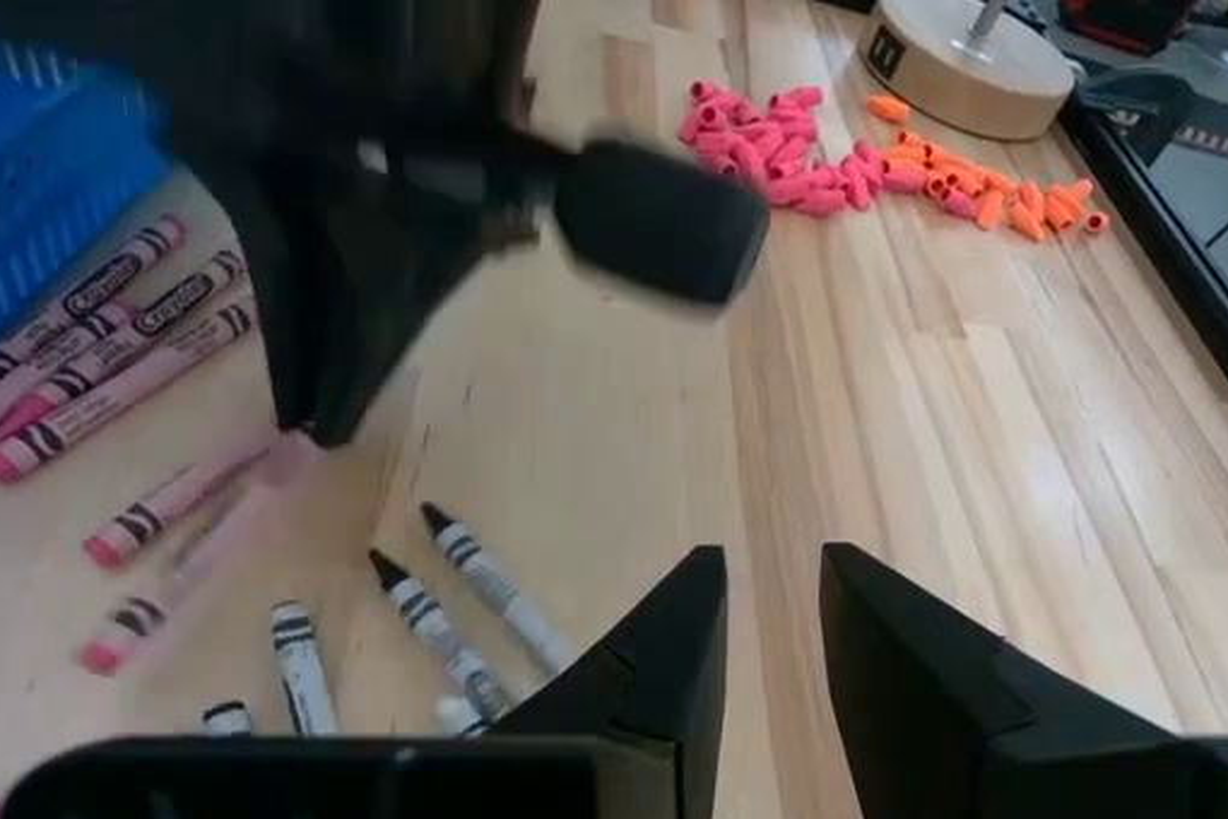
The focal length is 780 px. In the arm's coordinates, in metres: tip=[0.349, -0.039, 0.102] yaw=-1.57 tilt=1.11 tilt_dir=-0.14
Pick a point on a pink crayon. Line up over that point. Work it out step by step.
Pink crayon: at (15, 456)
Going straight down, the gripper lands at: (621, 810)
Gap right in the picture ≈ -0.162 m
Gap up in the picture ≈ 0.065 m
Picture right, in the arm's axes = (cos(yaw), sin(yaw)) = (cos(-1.57), sin(-1.57)) = (0.001, -1.000)
Picture up, in the arm's axes = (-sin(yaw), cos(yaw)) = (1.000, 0.001)
Move = gap right × picture right + gap up × picture up = -0.162 × (0.001, -1.000) + 0.065 × (1.000, 0.001) = (0.065, 0.162) m
Target = tip + move = (0.349, -0.039) + (0.065, 0.162) = (0.414, 0.123) m
Distance to move = √(0.065² + 0.162²) = 0.175 m
Already lined up (within 0.02 m)? 0.175 ≥ 0.02, so no
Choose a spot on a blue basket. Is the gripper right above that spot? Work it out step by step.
Blue basket: at (51, 157)
Going straight down, the gripper lands at: (621, 810)
Gap right in the picture ≈ -0.178 m
Gap up in the picture ≈ 0.135 m
Picture right, in the arm's axes = (cos(yaw), sin(yaw)) = (cos(-1.57), sin(-1.57)) = (0.001, -1.000)
Picture up, in the arm's axes = (-sin(yaw), cos(yaw)) = (1.000, 0.001)
Move = gap right × picture right + gap up × picture up = -0.178 × (0.001, -1.000) + 0.135 × (1.000, 0.001) = (0.135, 0.178) m
Target = tip + move = (0.349, -0.039) + (0.135, 0.178) = (0.484, 0.139) m
Distance to move = √(0.135² + 0.178²) = 0.223 m
Lined up (within 0.02 m)? 0.223 ≥ 0.02, so no
